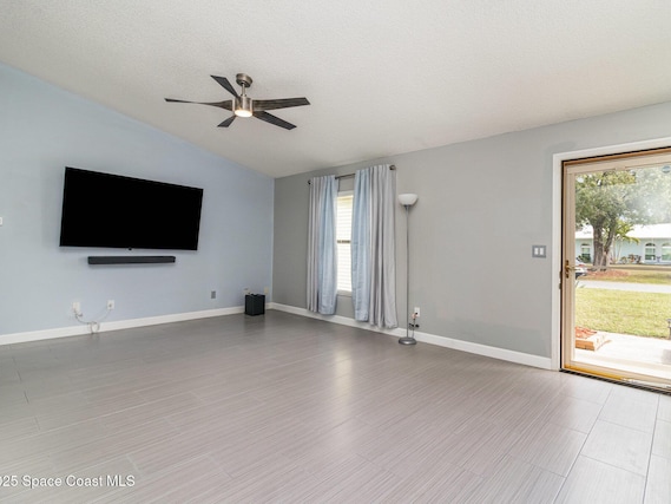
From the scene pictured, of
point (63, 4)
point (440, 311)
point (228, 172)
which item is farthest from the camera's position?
point (228, 172)

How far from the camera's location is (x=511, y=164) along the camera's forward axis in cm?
364

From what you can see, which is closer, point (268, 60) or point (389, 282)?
point (268, 60)

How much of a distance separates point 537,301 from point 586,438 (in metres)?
1.57

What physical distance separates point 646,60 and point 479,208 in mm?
1861

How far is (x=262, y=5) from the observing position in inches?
101

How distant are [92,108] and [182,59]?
2.23 metres

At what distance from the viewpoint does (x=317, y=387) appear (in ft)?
9.68

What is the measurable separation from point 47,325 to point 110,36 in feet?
11.6

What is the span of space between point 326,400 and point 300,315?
3534 millimetres

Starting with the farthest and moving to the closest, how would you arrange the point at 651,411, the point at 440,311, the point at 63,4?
1. the point at 440,311
2. the point at 63,4
3. the point at 651,411

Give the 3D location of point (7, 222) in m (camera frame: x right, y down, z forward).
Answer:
(-3.90, -0.35, 4.22)

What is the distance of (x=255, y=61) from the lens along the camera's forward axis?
3221mm

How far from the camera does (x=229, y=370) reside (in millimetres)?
3394

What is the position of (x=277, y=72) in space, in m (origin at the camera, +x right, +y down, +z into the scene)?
(-0.56, -1.76, 3.33)

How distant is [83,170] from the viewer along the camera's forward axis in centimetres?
454

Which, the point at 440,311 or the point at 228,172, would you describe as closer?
the point at 440,311

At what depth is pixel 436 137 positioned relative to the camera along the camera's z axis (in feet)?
13.4

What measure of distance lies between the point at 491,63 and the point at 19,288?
5705mm

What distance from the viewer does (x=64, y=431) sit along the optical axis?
2248 mm

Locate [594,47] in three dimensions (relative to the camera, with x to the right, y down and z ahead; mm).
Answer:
(1892, -1485, 2356)

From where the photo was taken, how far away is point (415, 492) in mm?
1647

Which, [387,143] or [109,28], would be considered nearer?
[109,28]
